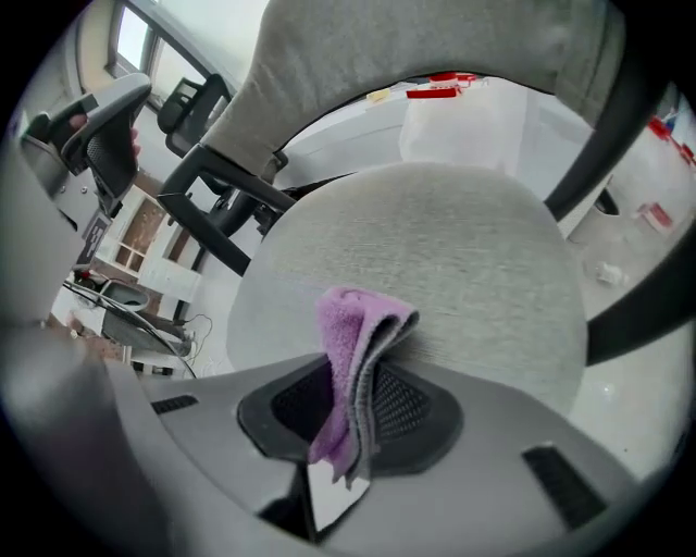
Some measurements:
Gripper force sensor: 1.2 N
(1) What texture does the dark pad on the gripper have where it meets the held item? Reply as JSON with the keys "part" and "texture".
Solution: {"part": "gripper pad", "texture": "bumpy grid"}
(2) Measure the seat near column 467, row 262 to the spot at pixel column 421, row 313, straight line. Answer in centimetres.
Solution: 5.5cm
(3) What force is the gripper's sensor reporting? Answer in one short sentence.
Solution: The gripper force sensor reads 1.2 N.
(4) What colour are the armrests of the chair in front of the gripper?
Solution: The chair's armrests are black.
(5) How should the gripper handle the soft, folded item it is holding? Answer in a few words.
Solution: Grip firmly, avoid snagging it.
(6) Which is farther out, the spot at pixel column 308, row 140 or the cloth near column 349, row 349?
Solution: the spot at pixel column 308, row 140
